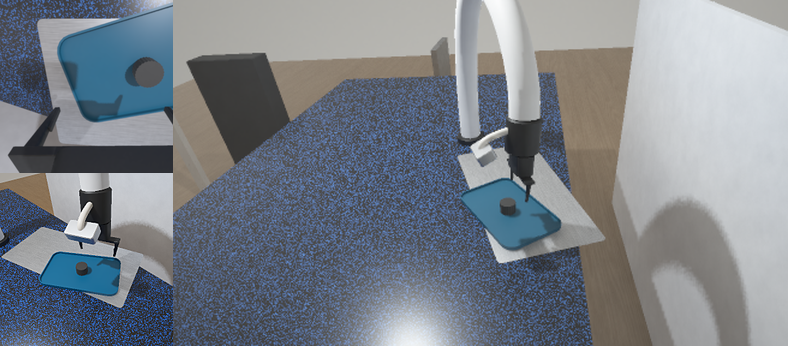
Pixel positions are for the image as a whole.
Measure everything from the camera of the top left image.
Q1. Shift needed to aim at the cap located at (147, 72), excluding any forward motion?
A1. Right 5.2 centimetres, then up 1.0 centimetres.

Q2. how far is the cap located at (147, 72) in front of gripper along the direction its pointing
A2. About 6.2 centimetres.

